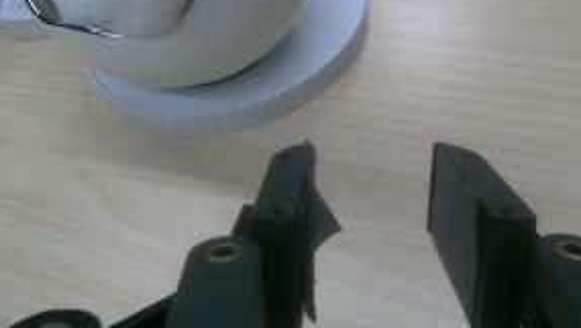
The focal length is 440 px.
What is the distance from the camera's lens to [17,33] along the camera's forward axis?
310mm

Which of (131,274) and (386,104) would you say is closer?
(131,274)

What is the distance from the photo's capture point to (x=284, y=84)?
0.725 ft

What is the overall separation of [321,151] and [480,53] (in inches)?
4.04

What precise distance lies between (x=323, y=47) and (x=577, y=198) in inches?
5.43

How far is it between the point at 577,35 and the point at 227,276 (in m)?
0.240

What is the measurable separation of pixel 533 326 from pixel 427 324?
3.65 inches

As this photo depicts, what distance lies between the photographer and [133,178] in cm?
22.3

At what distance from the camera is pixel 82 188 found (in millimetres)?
226

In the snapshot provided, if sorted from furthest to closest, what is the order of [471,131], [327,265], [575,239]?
1. [471,131]
2. [327,265]
3. [575,239]

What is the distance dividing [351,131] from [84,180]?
134 millimetres

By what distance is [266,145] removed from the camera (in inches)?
8.58

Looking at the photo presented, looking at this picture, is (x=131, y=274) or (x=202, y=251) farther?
(x=131, y=274)

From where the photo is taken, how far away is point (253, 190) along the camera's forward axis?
204 millimetres

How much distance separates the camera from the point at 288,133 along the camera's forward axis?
0.721 feet

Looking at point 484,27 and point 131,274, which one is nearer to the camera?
point 131,274

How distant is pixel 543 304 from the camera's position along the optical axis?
64mm

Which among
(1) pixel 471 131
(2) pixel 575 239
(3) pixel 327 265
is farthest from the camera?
(1) pixel 471 131

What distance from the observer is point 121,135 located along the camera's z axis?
0.242 metres

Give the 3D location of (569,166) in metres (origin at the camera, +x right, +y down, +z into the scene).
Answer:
(0.119, 0.001, 0.178)

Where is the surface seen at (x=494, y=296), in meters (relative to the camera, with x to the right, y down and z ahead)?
(0.035, 0.023, 0.074)

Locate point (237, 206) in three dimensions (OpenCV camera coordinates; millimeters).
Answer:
(-23, 19, 201)
